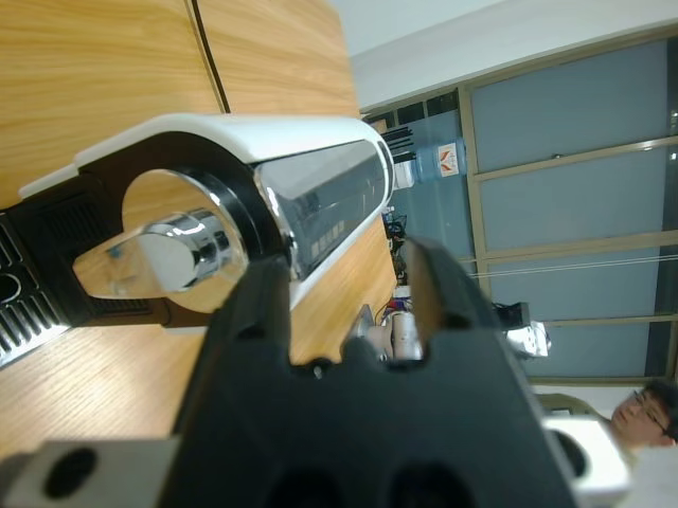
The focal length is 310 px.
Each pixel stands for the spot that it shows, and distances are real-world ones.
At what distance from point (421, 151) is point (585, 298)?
1773mm

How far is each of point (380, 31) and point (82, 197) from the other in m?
2.45

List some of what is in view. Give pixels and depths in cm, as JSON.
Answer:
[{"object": "lever", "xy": [134, 265], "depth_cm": 11.7}, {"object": "chrome spout", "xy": [160, 259], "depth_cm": 11.7}]

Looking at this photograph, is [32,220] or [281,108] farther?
[281,108]

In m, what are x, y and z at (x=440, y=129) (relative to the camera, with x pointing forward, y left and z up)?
(2.377, -0.710, 1.096)

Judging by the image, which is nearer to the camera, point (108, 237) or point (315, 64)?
point (108, 237)

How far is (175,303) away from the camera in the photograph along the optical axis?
16.4 cm

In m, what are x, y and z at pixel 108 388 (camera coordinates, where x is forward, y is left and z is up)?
(0.252, 0.192, -0.093)

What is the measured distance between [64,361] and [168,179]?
20.0cm

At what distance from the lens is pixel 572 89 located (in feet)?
6.74

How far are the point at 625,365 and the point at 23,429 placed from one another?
11.836ft

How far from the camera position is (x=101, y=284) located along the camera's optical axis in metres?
0.12

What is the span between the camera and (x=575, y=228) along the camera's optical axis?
2.35 m

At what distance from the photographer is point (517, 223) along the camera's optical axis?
2465 millimetres

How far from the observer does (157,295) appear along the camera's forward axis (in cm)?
12.5

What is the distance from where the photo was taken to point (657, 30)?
1.71 m

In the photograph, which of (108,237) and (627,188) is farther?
(627,188)

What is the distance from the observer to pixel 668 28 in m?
1.68
